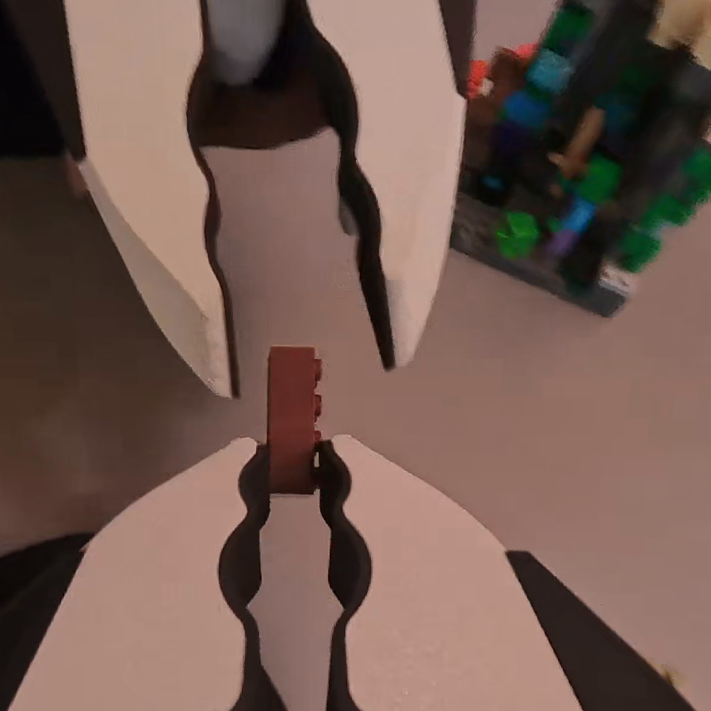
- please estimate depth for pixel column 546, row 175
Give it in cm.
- About 34.7 centimetres.
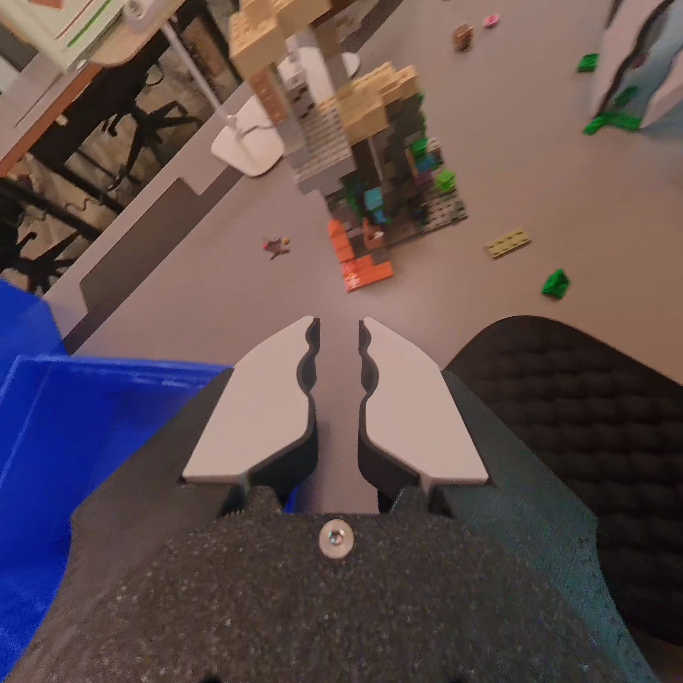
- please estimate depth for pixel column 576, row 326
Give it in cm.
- About 21.1 centimetres.
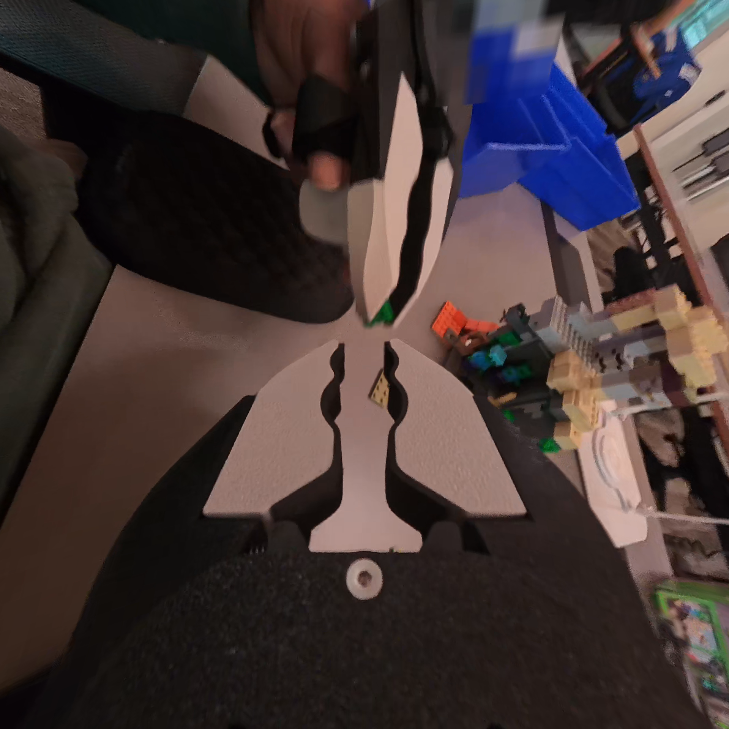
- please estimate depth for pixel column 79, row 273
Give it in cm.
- About 16.2 centimetres.
